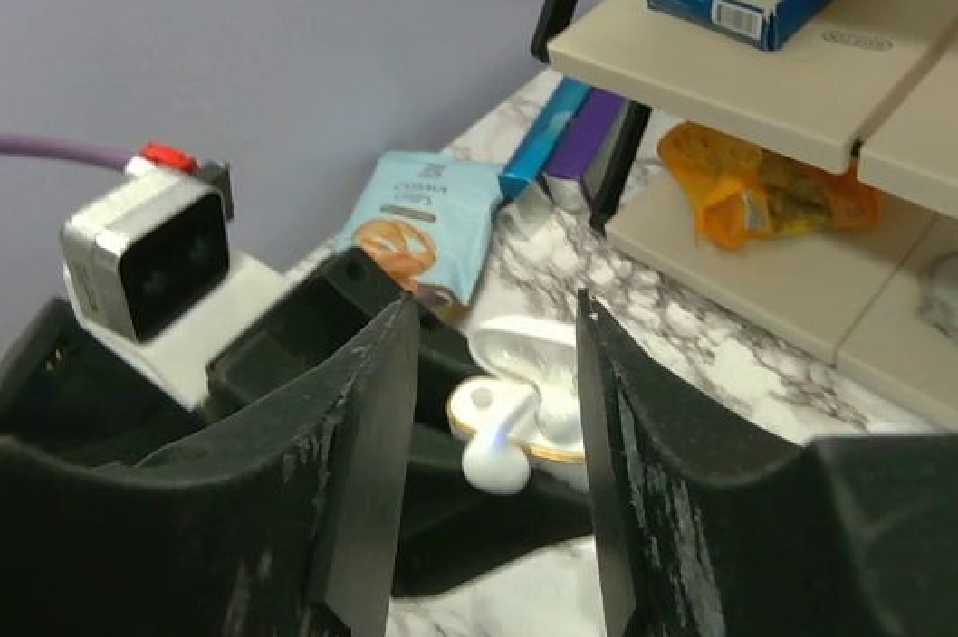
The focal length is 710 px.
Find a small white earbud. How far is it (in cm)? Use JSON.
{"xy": [497, 467], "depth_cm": 19.3}
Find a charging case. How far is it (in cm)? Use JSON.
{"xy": [526, 350], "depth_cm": 22.1}
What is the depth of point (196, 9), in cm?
65.1
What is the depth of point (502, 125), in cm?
85.4
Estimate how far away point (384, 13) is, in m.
0.77
